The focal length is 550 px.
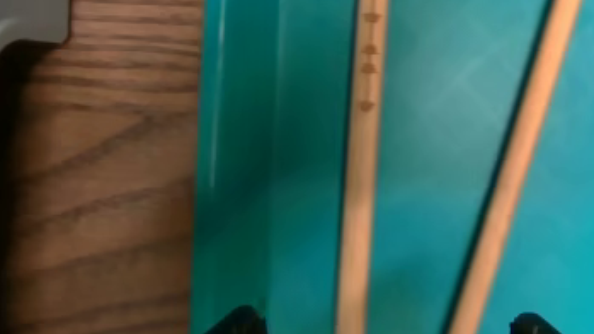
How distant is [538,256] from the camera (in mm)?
138

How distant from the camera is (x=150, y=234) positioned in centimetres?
15.2

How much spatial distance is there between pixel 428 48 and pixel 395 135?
0.94 inches

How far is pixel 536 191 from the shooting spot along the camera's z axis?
0.137m

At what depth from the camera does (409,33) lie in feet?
0.451

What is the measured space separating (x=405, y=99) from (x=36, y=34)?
0.089 meters

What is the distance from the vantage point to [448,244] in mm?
141

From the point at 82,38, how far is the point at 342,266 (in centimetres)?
8.9

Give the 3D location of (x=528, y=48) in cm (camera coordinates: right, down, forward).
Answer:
(6.0, -3.1, 13.4)

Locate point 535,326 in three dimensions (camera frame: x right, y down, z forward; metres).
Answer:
(0.037, 0.025, 0.083)

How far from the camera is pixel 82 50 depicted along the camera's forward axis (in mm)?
151

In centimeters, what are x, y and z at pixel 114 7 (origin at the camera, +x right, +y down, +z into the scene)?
(-4.6, -4.1, 14.9)

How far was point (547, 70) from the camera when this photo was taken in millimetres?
131

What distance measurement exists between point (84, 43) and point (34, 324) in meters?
0.074

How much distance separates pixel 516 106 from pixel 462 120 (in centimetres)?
1.5

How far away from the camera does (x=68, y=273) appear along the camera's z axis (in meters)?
0.155

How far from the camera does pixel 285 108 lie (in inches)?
5.61
